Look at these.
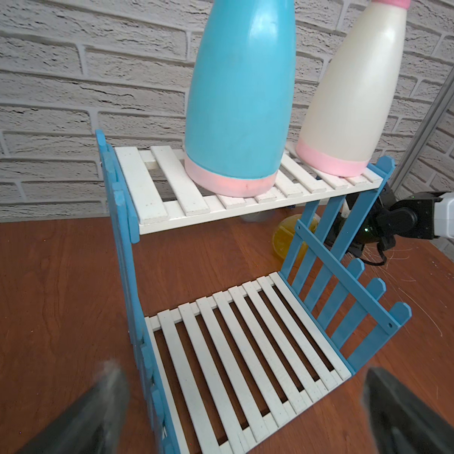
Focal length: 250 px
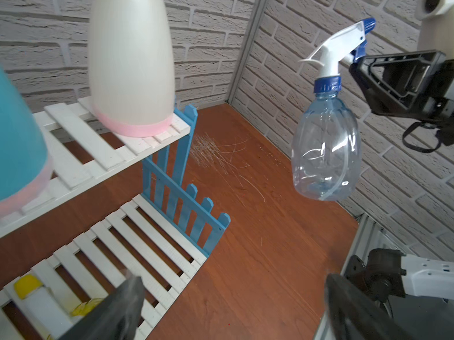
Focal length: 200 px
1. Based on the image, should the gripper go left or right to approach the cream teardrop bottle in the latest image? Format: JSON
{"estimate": "left"}
